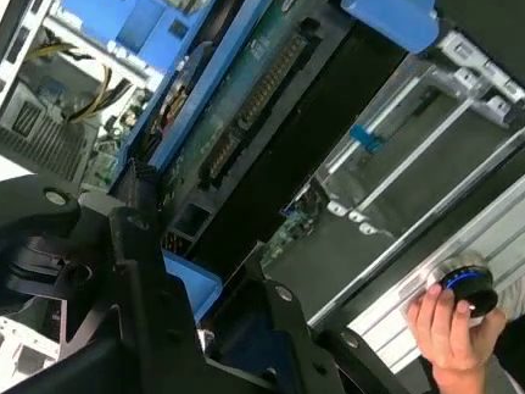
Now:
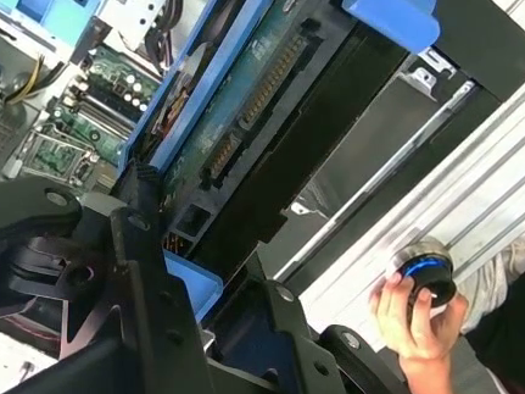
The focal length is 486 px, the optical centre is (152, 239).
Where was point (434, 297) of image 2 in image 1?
[472, 308]
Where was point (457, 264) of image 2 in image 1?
[496, 275]
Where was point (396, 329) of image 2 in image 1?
[437, 340]
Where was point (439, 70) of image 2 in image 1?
[515, 99]
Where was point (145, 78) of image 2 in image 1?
hidden
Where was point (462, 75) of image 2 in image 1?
out of view
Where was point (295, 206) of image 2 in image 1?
[363, 226]
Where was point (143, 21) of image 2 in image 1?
hidden
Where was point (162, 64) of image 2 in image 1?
hidden
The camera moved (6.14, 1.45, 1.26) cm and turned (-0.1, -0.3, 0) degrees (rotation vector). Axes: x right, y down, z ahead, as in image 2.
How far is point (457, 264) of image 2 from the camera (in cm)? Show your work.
Match in image 1: (496, 275)
Lens distortion: too large to triangulate
Depth by eye ≈ 58.7 cm
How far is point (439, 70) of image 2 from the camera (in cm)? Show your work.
Match in image 1: (515, 99)
Lens distortion: too large to triangulate
Depth by eye ≈ 30.6 cm
